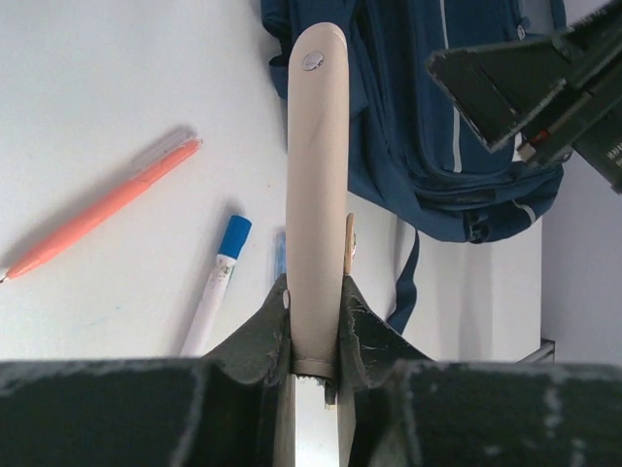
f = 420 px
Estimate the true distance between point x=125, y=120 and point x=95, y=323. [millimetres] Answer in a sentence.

The estimated distance from point x=95, y=323 to point x=125, y=120 is 128 mm.

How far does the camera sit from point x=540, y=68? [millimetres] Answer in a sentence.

Point x=540, y=68 lies at roughly 221 mm from the camera.

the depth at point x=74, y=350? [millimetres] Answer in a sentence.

The camera sees point x=74, y=350 at a depth of 251 mm.

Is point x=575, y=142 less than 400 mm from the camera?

Yes

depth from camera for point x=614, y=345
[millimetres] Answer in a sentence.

Along the camera's viewing axis, point x=614, y=345 is 707 mm out.

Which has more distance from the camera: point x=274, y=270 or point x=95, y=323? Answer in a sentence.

Between point x=95, y=323 and point x=274, y=270, the more distant from the lens is point x=274, y=270.

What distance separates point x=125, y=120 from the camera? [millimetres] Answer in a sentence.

The picture puts point x=125, y=120 at a depth of 268 mm.

